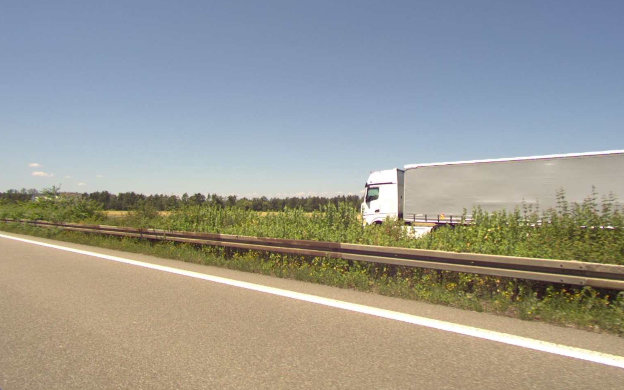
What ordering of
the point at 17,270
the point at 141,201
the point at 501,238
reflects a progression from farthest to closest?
the point at 141,201 > the point at 17,270 > the point at 501,238

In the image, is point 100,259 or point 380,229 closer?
point 380,229

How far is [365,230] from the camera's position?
899 centimetres

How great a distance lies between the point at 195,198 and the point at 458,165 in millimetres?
11971

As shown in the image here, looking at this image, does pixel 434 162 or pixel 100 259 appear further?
pixel 434 162

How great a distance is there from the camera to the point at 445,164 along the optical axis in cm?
1948

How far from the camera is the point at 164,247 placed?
1223 centimetres

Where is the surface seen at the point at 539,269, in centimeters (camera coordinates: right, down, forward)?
(311, 99, 544)

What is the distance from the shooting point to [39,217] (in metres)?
22.2

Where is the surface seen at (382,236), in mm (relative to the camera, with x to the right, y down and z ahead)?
(1473, 831, 8391)

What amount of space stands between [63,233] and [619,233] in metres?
20.4

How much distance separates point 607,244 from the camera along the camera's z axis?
17.7 feet

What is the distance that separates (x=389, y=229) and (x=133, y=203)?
1169cm

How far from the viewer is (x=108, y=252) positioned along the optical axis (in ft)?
43.2

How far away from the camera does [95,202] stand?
20394mm

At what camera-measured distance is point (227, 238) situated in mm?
10150

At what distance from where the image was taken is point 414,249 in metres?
7.24

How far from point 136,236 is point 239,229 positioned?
16.8 feet

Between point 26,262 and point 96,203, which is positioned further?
point 96,203

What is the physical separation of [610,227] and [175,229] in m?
10.5

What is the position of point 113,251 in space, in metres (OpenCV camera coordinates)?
(-6.51, 1.79, 13.58)

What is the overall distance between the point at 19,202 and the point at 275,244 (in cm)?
2924

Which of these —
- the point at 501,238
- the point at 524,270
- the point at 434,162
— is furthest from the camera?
the point at 434,162
